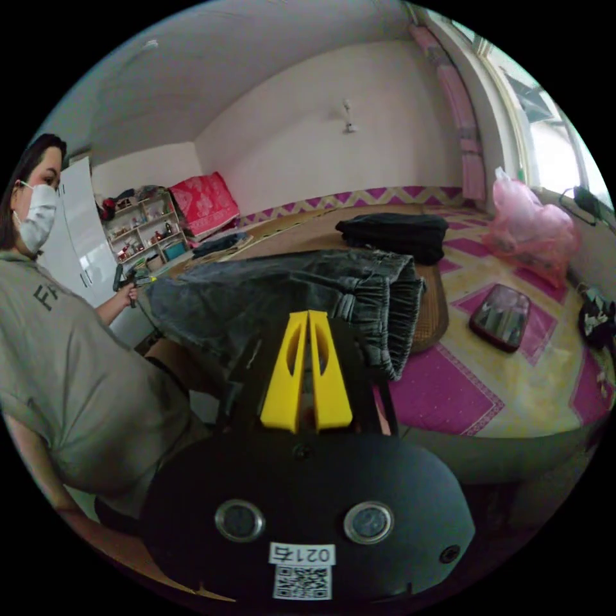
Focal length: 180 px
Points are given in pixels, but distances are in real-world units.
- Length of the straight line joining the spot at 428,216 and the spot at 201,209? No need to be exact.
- The distance is about 12 ft.
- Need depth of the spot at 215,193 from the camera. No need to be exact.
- It's about 10 ft away.
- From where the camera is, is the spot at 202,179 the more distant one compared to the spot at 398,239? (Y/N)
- Y.
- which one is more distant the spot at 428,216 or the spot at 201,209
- The farther one is the spot at 201,209.
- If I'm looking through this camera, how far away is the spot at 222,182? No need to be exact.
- 10 ft, roughly.
